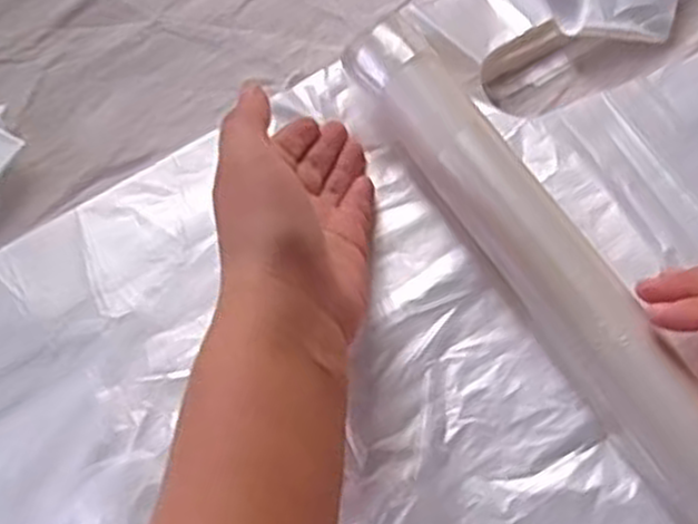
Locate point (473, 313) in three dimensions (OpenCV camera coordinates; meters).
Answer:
(0.059, 0.024, 0.403)

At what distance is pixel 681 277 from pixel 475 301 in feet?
0.32

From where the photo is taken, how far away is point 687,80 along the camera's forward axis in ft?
1.44

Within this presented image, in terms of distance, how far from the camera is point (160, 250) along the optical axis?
16.80 inches

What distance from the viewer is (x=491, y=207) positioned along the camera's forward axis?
39.0cm

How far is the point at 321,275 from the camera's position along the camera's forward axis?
326 mm

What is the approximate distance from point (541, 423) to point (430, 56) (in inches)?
7.17

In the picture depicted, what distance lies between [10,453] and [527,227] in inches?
9.67

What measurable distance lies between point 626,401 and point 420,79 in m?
0.18

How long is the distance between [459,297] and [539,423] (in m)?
0.07

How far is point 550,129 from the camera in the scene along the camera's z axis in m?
0.43

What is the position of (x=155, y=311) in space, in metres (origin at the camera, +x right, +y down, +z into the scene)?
(-0.087, 0.023, 0.413)

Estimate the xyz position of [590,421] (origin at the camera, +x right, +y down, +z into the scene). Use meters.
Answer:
(0.107, 0.070, 0.376)

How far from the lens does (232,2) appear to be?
1.631ft

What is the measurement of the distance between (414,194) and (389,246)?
1.18 inches

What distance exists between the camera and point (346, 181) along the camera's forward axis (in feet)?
1.39

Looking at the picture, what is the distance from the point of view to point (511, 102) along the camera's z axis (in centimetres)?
45.8

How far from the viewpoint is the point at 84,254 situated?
0.43m
